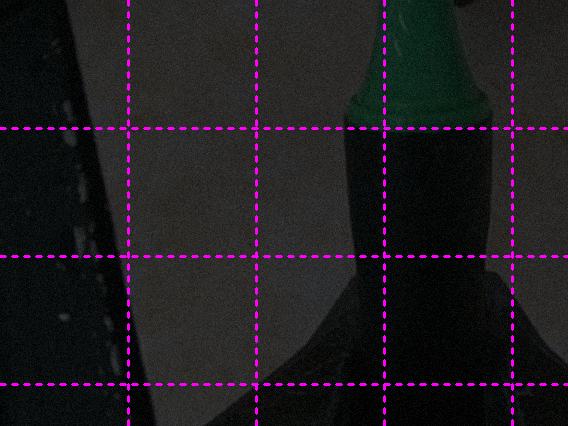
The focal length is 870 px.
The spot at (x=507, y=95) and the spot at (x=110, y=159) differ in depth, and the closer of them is the spot at (x=507, y=95).
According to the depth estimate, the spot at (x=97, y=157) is 46.5 centimetres from the camera.
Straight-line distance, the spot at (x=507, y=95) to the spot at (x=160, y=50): 19.1 centimetres.
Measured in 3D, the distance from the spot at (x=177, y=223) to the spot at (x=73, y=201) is 6.4 centimetres.
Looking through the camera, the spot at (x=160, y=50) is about 45.9 centimetres away.
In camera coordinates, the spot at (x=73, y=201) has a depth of 45.1 centimetres.
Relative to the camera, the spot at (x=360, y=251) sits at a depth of 9.8 centimetres.
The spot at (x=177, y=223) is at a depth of 41.7 centimetres.
